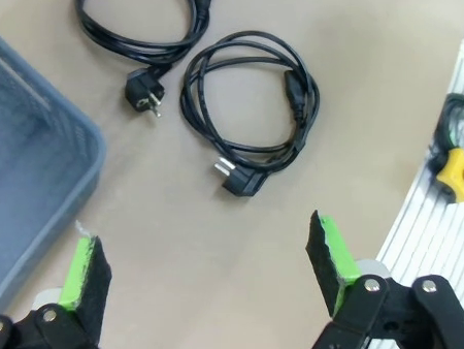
Tell me the distance between the camera and the plug at pixel (143, 90). Reply in plain English.
=> Its depth is about 37 centimeters.
For my lab report, what is the width of the plug at pixel (143, 90)? Reply in plain English.
=> I'd estimate 4 centimeters.
